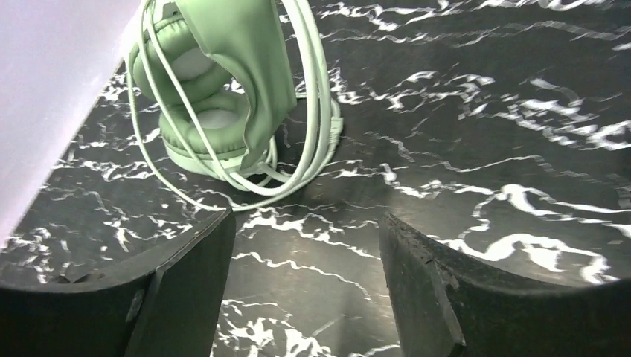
What depth would a depth sensor at the camera report for the spot at (492,302)? (Unit: centimeters)
Roughly 7.1 cm from the viewpoint.

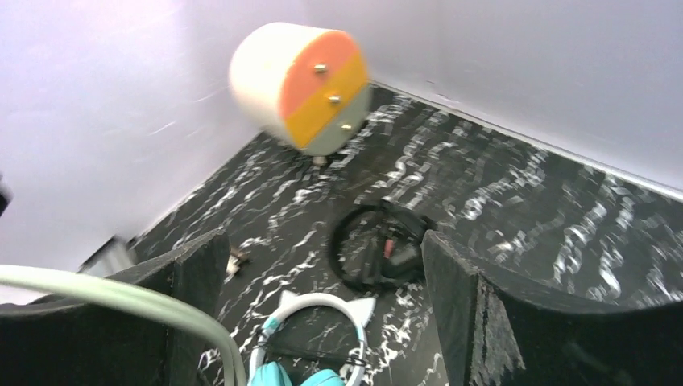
What depth would a depth sensor at the camera report for the spot at (529,162)? (Unit: centimeters)
Roughly 63.5 cm from the viewpoint.

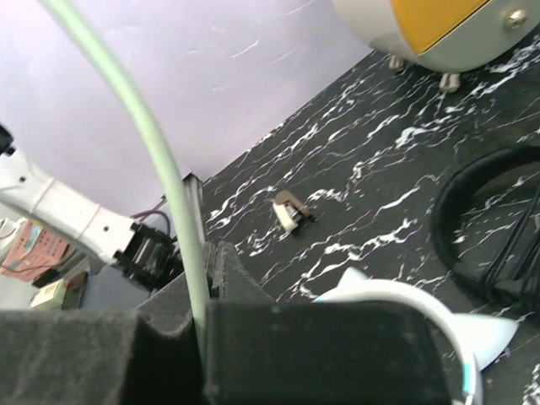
What depth would a depth sensor at the camera report for the spot at (450,132)? (Unit: centimeters)
Roughly 48.9 cm from the viewpoint.

